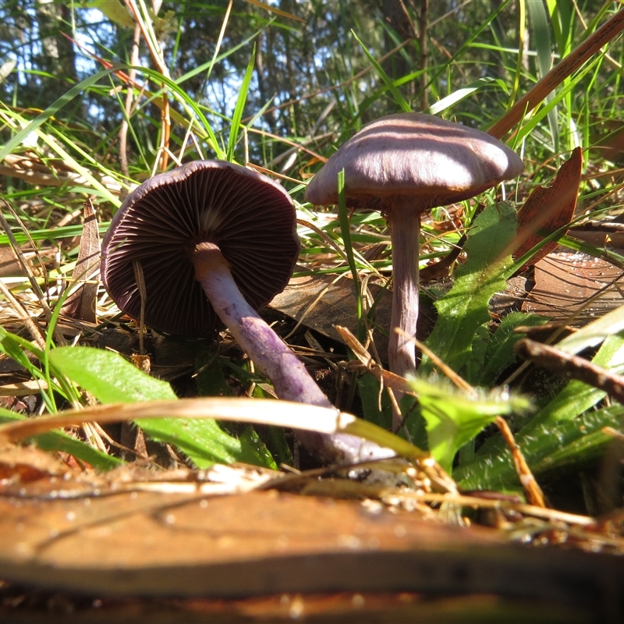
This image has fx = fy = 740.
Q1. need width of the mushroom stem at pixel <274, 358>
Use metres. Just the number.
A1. 0.007

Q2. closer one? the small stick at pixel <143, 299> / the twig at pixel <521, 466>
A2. twig

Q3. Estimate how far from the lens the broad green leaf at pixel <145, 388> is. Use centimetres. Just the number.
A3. 13.8

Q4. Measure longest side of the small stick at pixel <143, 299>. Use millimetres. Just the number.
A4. 23

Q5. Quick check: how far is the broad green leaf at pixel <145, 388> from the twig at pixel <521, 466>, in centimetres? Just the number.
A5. 6.8

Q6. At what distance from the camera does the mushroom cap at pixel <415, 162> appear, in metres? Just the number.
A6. 0.141

